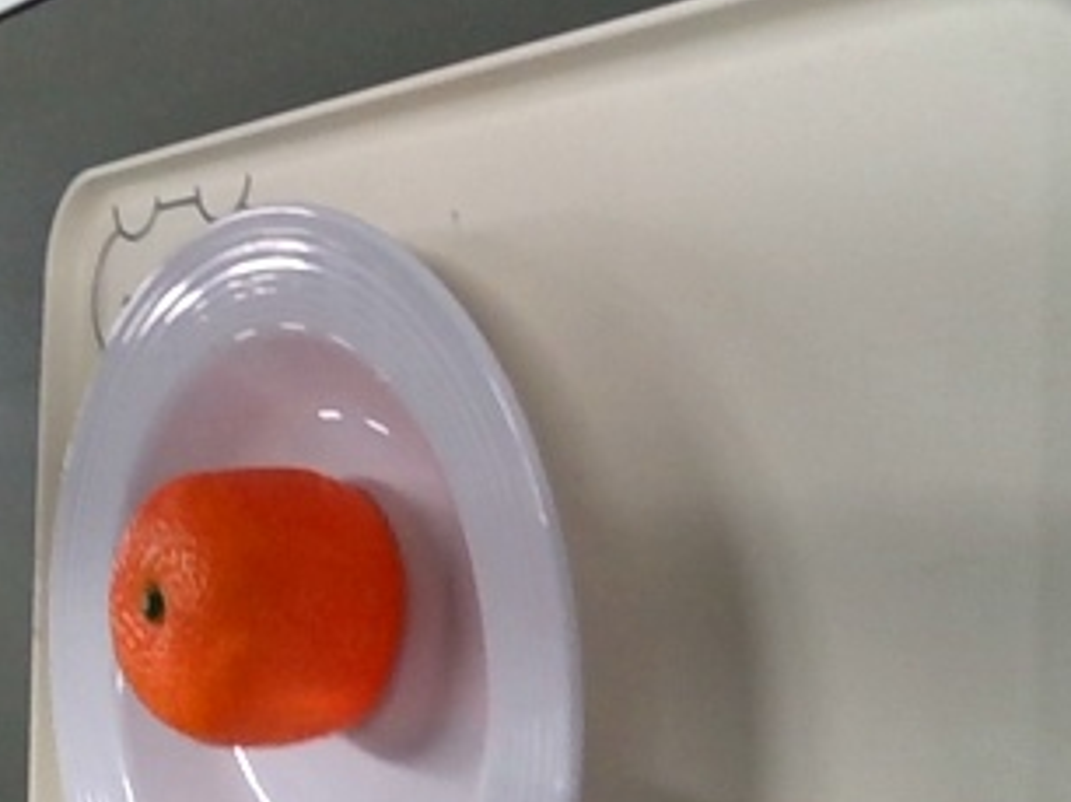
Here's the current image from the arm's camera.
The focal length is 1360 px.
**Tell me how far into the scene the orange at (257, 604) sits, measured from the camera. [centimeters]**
The orange at (257, 604) has a depth from the camera of 30.7 cm.

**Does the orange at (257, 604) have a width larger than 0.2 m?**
Nope.

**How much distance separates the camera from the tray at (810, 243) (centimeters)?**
Seen from the camera, the tray at (810, 243) lies at a depth of 25.5 cm.

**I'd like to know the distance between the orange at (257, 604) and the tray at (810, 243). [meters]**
Measured in 3D, the distance from the orange at (257, 604) to the tray at (810, 243) is 0.144 m.

